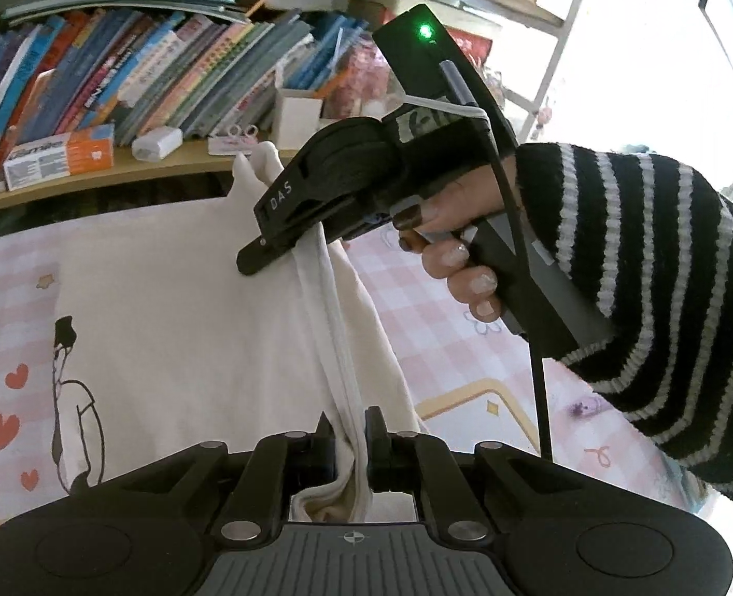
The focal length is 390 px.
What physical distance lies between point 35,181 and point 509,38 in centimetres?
69.9

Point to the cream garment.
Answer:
(189,318)

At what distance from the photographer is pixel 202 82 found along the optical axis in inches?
15.61

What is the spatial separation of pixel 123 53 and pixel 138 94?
0.061m

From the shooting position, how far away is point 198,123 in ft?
1.294

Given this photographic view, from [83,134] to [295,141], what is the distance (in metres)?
0.266

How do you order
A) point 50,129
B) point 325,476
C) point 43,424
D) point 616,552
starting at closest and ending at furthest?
1. point 616,552
2. point 325,476
3. point 43,424
4. point 50,129

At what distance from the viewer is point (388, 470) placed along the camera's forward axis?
0.092m

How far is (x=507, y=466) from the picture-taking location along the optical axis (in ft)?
0.255

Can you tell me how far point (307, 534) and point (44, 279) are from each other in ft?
0.910

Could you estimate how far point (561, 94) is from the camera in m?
0.510

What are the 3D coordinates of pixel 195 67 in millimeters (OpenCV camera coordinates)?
(-205, -287, 382)

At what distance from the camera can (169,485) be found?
7.0 centimetres

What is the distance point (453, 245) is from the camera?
17.2cm

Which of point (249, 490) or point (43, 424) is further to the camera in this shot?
point (43, 424)

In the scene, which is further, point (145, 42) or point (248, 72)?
point (248, 72)

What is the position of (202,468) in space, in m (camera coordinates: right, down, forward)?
(-0.037, 0.038, 0.075)

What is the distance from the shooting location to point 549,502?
0.061 metres
